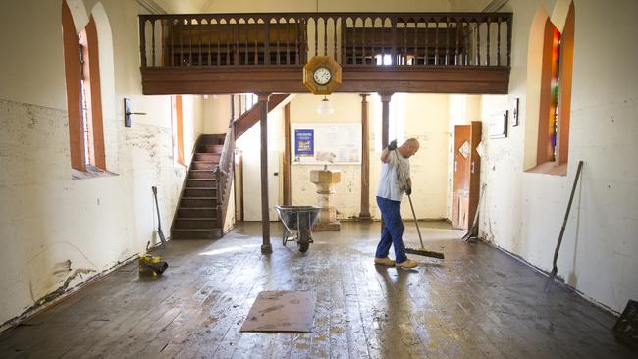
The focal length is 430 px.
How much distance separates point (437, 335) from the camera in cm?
363

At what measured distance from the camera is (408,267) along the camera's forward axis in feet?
18.7

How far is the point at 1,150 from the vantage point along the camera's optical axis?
12.5 feet

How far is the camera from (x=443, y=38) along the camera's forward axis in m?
8.19

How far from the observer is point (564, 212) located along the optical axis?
499 cm

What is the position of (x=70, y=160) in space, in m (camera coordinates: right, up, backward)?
(-2.83, 0.22, -4.87)

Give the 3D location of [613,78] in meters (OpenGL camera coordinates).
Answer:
(2.87, 0.98, -4.16)

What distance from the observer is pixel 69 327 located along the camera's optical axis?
3871 mm

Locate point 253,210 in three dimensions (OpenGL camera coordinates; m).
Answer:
(-1.53, -0.72, -10.04)

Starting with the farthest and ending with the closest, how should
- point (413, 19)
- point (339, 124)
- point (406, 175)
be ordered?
point (339, 124) → point (413, 19) → point (406, 175)

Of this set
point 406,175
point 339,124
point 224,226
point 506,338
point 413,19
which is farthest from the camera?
point 339,124

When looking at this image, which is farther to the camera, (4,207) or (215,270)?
(215,270)

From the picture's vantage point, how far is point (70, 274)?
15.7 feet

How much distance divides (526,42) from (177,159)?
6554mm

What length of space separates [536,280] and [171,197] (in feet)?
19.9

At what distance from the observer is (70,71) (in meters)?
5.51

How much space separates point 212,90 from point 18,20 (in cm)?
300

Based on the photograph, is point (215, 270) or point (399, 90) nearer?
point (215, 270)

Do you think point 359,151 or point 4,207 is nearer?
point 4,207

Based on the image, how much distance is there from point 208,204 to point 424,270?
453cm

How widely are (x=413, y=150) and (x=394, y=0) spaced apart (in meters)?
5.13

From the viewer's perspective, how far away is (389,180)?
566 centimetres

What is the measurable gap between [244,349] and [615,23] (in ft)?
14.9
